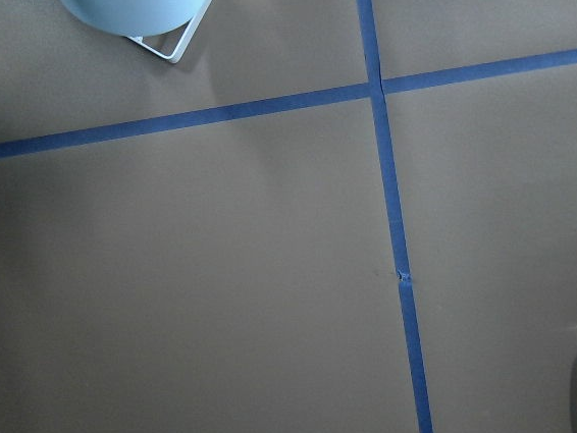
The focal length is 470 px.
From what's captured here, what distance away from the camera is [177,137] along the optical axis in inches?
13.21

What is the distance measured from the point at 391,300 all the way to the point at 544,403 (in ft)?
0.464

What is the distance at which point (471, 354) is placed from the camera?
34.7cm

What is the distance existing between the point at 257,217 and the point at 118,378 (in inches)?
6.19

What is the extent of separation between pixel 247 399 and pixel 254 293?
0.264 ft

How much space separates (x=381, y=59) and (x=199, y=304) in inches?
8.54

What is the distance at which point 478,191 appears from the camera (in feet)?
1.104

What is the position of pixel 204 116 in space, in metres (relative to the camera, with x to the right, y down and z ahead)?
(-0.059, -0.070, 0.334)

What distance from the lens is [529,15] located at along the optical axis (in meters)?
0.326

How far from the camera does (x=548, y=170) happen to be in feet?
1.098

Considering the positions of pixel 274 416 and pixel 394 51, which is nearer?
pixel 394 51

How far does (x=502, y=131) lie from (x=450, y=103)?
0.042 meters

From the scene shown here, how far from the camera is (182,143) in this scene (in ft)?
1.102

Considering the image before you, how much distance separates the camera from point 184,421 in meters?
0.353

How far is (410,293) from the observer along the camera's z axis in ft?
1.127

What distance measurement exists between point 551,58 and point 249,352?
0.300 m

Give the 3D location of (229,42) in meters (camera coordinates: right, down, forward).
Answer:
(-0.040, -0.121, 0.330)

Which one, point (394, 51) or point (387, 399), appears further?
point (387, 399)

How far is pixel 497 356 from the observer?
347 millimetres

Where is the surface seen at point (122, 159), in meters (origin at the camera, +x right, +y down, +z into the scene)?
(-0.117, -0.040, 0.337)
